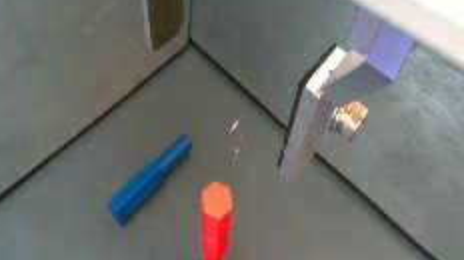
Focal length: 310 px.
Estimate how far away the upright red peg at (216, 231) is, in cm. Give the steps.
True size ≈ 2.2 cm
Edge pixels: (201, 231), (231, 231)
Apparent size = 231 − 201 = 30 px
Depth = focal length × true size ÷ apparent size = 310 × 2.2 ÷ 30 = 22.7 cm
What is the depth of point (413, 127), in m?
0.30
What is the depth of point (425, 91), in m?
0.30
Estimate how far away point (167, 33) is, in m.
0.17
